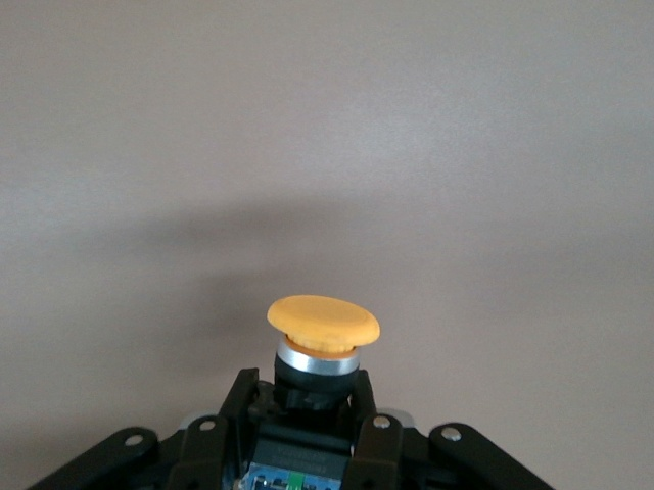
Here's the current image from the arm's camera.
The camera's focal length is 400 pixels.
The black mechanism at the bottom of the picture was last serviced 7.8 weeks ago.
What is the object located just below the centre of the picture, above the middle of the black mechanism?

A yellow mushroom-shaped push button.

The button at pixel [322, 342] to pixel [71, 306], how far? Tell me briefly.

Straight line: 300mm.

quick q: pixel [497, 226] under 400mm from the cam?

yes

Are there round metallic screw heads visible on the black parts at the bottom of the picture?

Yes, there are.

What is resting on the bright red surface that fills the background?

The background surface is grey, not red, and nothing rests on it.

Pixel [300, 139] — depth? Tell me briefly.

Around 309mm.

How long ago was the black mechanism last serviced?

7.8 weeks ago.

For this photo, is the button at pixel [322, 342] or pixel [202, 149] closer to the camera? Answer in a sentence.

The button at pixel [322, 342] is closer.

